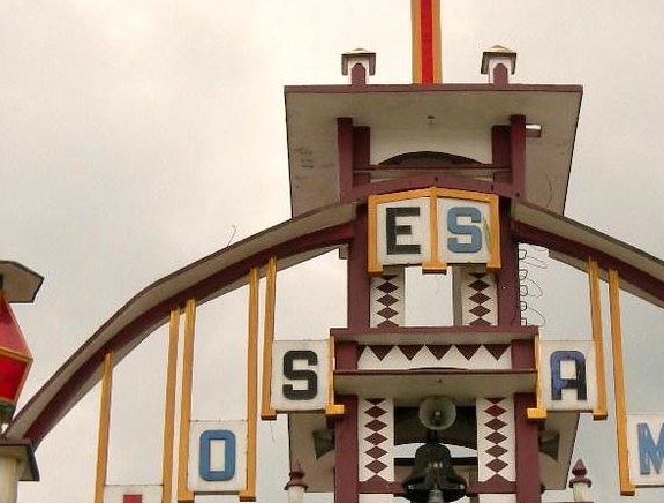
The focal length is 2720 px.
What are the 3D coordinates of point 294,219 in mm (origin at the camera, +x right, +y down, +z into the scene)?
(-393, -333, 28577)

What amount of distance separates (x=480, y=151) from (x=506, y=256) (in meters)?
1.38

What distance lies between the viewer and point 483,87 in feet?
96.1

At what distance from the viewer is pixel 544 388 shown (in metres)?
27.7

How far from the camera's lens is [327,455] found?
29.1 m

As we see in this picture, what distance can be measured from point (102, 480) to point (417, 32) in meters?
6.57

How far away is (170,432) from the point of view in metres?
27.2

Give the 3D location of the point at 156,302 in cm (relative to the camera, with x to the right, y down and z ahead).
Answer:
(-183, 53, 2839)

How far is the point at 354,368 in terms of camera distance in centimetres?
2796

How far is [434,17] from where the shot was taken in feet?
99.5

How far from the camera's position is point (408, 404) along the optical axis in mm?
28383

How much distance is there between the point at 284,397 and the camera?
27.6m

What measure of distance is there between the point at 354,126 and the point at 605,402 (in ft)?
14.7

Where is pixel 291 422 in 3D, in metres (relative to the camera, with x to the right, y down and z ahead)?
(-0.43, 1.79, 28.50)

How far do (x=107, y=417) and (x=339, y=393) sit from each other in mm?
2382

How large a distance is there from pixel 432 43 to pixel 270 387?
4.89 metres

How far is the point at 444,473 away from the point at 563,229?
2.89 meters

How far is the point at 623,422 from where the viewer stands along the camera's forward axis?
88.9 feet
